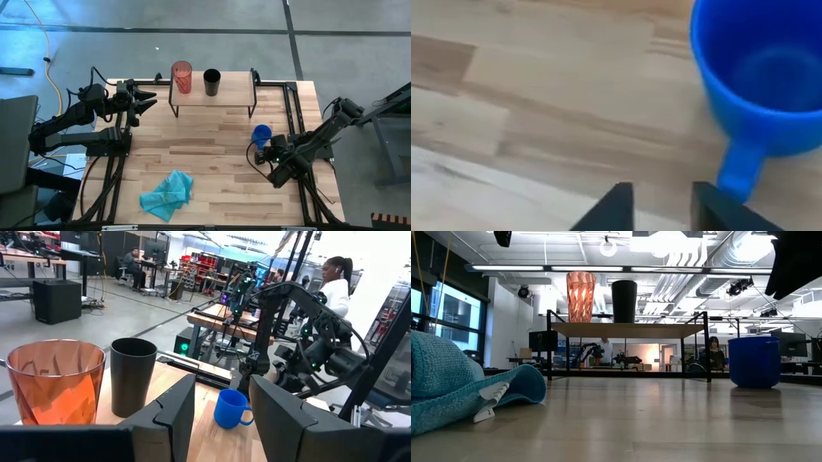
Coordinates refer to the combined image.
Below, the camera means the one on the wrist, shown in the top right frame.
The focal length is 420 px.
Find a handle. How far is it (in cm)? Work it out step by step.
Pixel: (737, 168)
Opposite edges: (723, 162), (758, 175)
Apparent span = √((758 − 723)² + (175 − 162)²) = 37 px
Real span ≈ 1.6 cm
Distance from the camera = focal length × real span ÷ apparent span = 420 × 1.6 ÷ 37 = 18.2 cm
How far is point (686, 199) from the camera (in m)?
0.256
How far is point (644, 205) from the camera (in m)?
0.261
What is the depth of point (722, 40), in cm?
23.0
